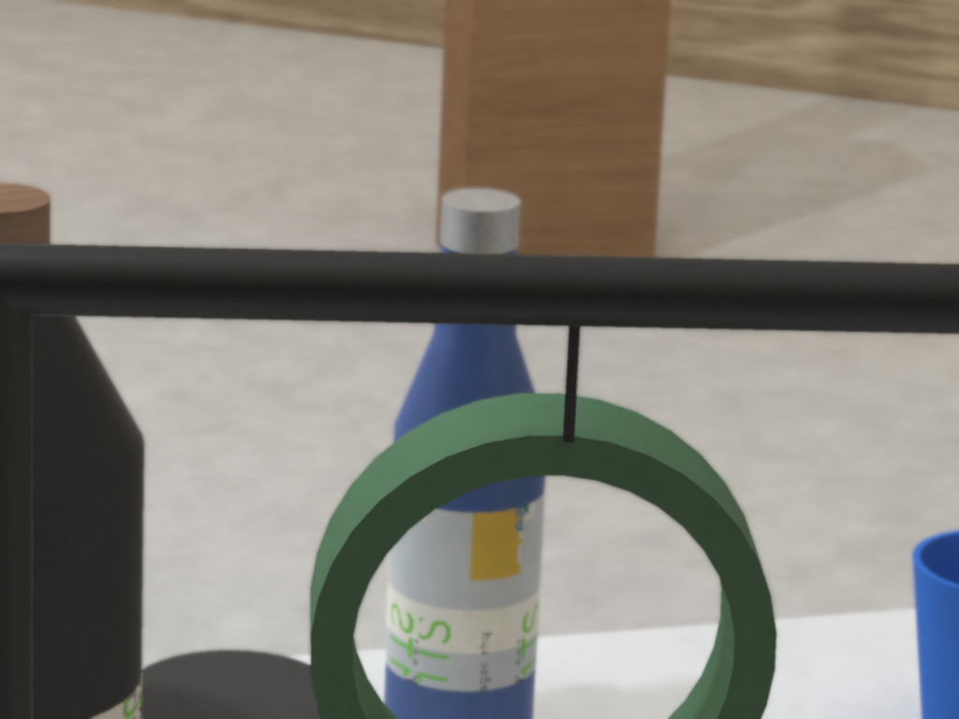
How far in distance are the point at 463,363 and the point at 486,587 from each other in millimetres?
89

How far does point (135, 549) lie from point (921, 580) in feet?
1.45

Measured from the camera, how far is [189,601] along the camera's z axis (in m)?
3.15

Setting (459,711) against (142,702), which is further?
(459,711)

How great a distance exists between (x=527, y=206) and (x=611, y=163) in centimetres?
10.5

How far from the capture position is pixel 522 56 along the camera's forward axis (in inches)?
155.58

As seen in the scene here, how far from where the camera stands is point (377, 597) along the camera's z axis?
10.399ft

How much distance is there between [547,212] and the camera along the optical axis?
13.196 feet

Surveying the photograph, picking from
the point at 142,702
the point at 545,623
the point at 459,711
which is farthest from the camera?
the point at 545,623

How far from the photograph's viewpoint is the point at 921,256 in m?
4.16

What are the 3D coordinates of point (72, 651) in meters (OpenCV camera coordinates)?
(-0.123, 0.088, 1.099)

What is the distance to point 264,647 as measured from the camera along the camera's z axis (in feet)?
10.04

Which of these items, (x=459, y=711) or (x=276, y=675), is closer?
(x=276, y=675)

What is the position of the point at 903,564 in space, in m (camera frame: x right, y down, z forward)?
(0.384, 0.186, 3.292)

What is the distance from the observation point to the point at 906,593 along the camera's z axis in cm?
322.9

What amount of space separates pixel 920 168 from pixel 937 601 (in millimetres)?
3091

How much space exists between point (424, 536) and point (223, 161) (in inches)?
119.41

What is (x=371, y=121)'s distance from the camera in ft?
15.07

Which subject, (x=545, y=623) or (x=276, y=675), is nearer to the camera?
(x=276, y=675)

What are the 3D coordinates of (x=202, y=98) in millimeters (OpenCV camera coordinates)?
(-355, -335, 4661)

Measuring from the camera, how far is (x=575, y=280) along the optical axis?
2.258 feet

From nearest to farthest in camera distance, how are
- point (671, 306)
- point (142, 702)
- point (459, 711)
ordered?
point (671, 306), point (142, 702), point (459, 711)

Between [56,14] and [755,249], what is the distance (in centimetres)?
130.7
